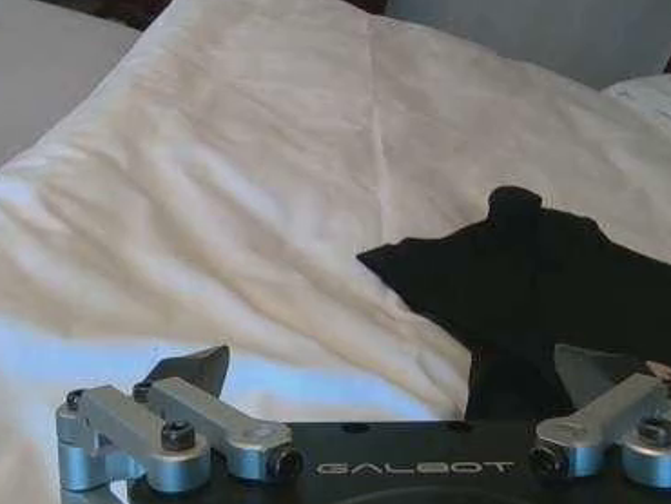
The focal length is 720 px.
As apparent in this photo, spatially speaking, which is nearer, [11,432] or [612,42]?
[11,432]

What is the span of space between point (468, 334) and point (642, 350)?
0.17 meters

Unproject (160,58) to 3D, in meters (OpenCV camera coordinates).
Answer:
(-0.209, -0.231, 0.845)

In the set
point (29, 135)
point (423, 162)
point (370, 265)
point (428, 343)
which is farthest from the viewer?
point (29, 135)

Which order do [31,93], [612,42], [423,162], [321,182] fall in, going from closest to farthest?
[321,182], [423,162], [31,93], [612,42]

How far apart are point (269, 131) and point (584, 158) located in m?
0.50

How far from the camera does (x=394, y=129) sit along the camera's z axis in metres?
0.81

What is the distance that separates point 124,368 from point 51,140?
0.29 meters

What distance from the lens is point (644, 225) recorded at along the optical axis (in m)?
0.81

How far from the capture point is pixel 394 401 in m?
0.40

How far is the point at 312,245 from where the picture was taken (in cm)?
54.6

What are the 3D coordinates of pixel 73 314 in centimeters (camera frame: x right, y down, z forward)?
(-14.0, 3.3, 38.9)

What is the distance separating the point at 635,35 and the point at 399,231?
135.88 inches

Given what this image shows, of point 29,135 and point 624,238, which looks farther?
point 29,135

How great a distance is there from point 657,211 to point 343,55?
494 mm

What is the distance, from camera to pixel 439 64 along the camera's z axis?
1219mm

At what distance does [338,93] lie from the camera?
884 mm

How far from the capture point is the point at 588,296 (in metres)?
0.61

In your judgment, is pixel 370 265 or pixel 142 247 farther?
pixel 370 265

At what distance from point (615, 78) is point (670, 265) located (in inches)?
128.11

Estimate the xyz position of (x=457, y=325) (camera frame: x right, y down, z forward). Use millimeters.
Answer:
(84, 50, 493)

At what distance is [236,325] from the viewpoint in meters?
0.42

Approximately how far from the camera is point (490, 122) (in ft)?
3.26
